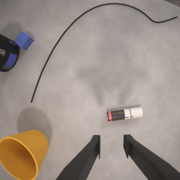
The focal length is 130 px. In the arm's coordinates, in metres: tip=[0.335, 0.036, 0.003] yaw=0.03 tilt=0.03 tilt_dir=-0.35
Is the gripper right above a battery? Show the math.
Battery: at (124, 114)
Spot straight below the gripper: (107, 122)
Gap right in the image ≈ 0.030 m
Gap up in the image ≈ 0.018 m
Image right, in the arm's axes = (cos(yaw), sin(yaw)) = (cos(0.03), sin(0.03)) = (1.000, 0.030)
Image up, in the arm's axes = (-sin(yaw), cos(yaw)) = (-0.030, 1.000)
Move = gap right × image right + gap up × image up = 0.030 × (1.000, 0.030) + 0.018 × (-0.030, 1.000) = (0.029, 0.019) m
Target = tip + move = (0.335, 0.036) + (0.029, 0.019) = (0.364, 0.055) m
Length of the move = √(0.029² + 0.019²) = 0.035 m
Lined up (within 0.02 m)? 0.035 ≥ 0.02, so no
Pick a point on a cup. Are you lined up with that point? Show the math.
Cup: at (20, 155)
Spot straight below the gripper: (107, 122)
Gap right in the image ≈ -0.181 m
Gap up in the image ≈ -0.069 m
Image right, in the arm's axes = (cos(yaw), sin(yaw)) = (cos(0.03), sin(0.03)) = (1.000, 0.030)
Image up, in the arm's axes = (-sin(yaw), cos(yaw)) = (-0.030, 1.000)
Move = gap right × image right + gap up × image up = -0.181 × (1.000, 0.030) + (-0.069) × (-0.030, 1.000) = (-0.179, -0.074) m
Target = tip + move = (0.335, 0.036) + (-0.179, -0.074) = (0.156, -0.038) m
Length of the move = √((-0.179)² + (-0.074)²) = 0.194 m
Lined up (within 0.02 m)? 0.194 ≥ 0.02, so no
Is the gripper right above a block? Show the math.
Block: at (24, 40)
Spot straight below the gripper: (107, 122)
Gap right in the image ≈ -0.165 m
Gap up in the image ≈ 0.166 m
Image right, in the arm's axes = (cos(yaw), sin(yaw)) = (cos(0.03), sin(0.03)) = (1.000, 0.030)
Image up, in the arm's axes = (-sin(yaw), cos(yaw)) = (-0.030, 1.000)
Move = gap right × image right + gap up × image up = -0.165 × (1.000, 0.030) + 0.166 × (-0.030, 1.000) = (-0.170, 0.161) m
Target = tip + move = (0.335, 0.036) + (-0.170, 0.161) = (0.165, 0.197) m
Length of the move = √((-0.170)² + 0.161²) = 0.234 m
Lined up (within 0.02 m)? 0.234 ≥ 0.02, so no
